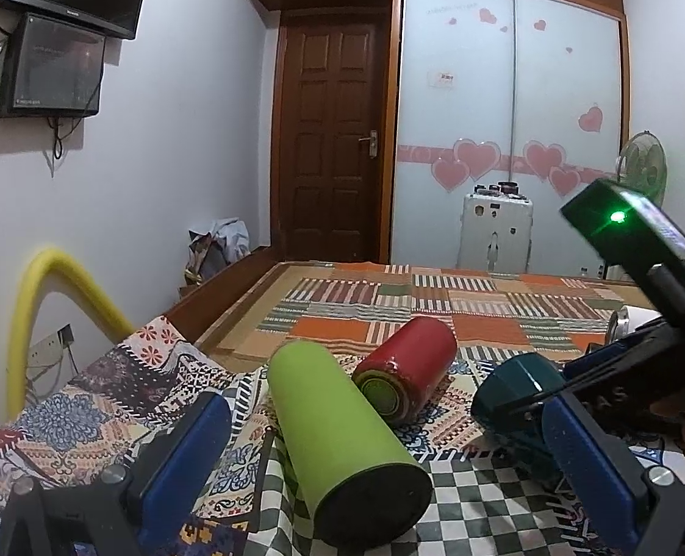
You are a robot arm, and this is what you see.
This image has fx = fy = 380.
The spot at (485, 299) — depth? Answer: About 107.5 centimeters
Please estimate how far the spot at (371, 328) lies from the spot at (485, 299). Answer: About 41.0 centimeters
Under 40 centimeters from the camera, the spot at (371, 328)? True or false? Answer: False
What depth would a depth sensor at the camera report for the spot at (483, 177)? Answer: About 203.2 centimeters
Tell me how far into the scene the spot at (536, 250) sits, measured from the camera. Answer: About 208.1 centimeters
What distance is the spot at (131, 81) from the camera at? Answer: About 118.0 centimeters
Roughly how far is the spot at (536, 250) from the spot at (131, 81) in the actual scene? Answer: About 232.2 centimeters
